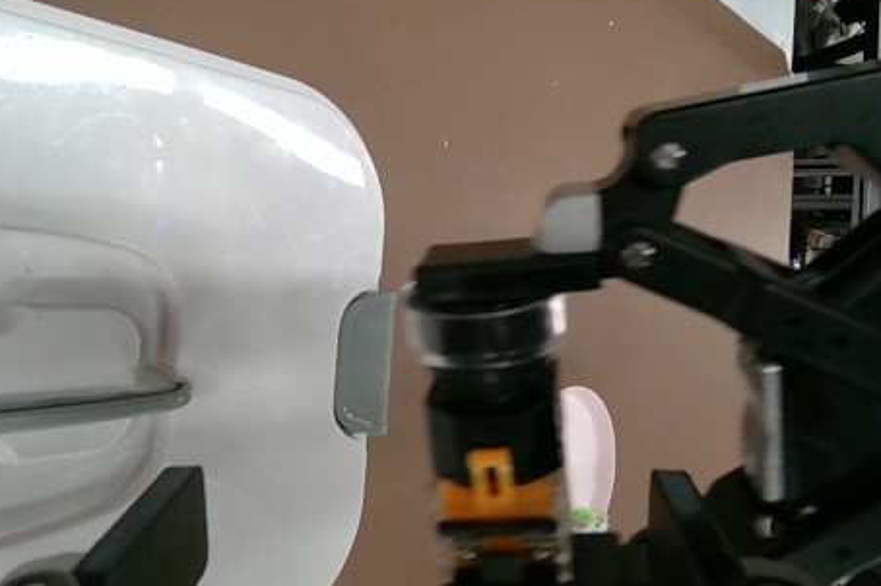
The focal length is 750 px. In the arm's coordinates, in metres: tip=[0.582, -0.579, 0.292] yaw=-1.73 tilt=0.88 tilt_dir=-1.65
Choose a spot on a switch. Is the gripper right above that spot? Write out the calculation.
Switch: at (486, 423)
Where the gripper would land: (426, 511)
Gap right in the picture ≈ 0.003 m
Gap up in the picture ≈ 0.021 m
Picture right, in the arm's axes = (cos(yaw), sin(yaw)) = (cos(-1.73), sin(-1.73)) = (-0.159, -0.987)
Picture up, in the arm's axes = (-sin(yaw), cos(yaw)) = (0.987, -0.159)
Move = gap right · picture right + gap up · picture up = 0.003 · (-0.159, -0.987) + 0.021 · (0.987, -0.159) = (0.020, -0.006) m
New position = tip + move = (0.582, -0.579) + (0.020, -0.006) = (0.602, -0.585) m
Length of the move = √(0.020² + (-0.006)²) = 0.021 m
Lined up (within 0.02 m)? 0.021 ≥ 0.02, so no
